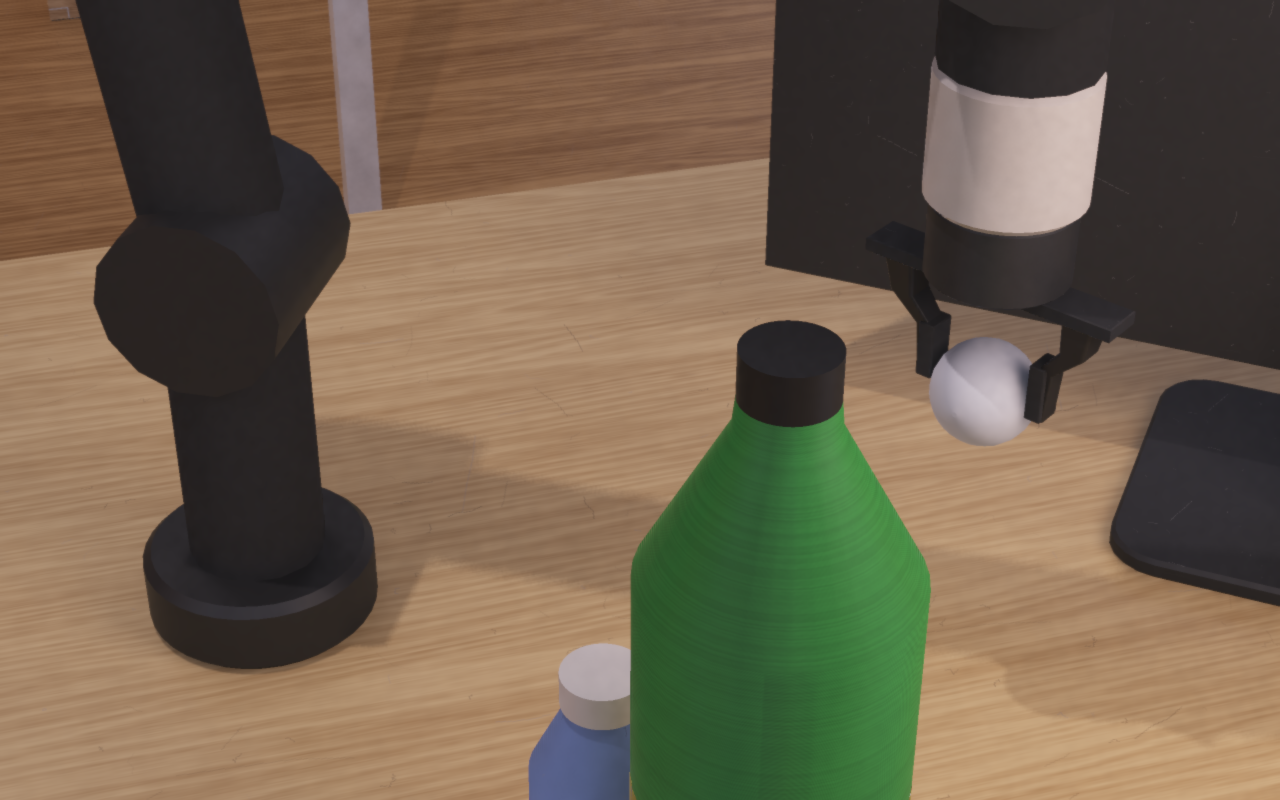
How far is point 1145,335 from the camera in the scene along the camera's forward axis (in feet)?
3.42

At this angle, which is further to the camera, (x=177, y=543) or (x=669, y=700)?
(x=177, y=543)

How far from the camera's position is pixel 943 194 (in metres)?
0.78

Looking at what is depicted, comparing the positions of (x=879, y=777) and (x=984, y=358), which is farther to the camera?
(x=984, y=358)

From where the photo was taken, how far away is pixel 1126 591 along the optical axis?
1.00m

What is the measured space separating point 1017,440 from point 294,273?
41.3cm

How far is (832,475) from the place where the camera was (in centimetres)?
59.9

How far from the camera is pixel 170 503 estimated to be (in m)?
1.06

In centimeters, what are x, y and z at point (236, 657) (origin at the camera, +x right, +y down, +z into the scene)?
(-17.6, 11.2, 94.8)

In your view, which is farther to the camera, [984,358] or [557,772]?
[984,358]

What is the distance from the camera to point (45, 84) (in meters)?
3.27

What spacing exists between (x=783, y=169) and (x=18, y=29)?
2635 millimetres

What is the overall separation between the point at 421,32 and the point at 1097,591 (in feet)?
8.47

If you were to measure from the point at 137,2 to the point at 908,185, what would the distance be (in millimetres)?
400

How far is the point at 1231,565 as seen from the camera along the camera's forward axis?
1005 mm

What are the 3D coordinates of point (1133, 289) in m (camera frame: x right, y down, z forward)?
(0.234, -0.052, 1.031)

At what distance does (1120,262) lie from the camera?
1.03m
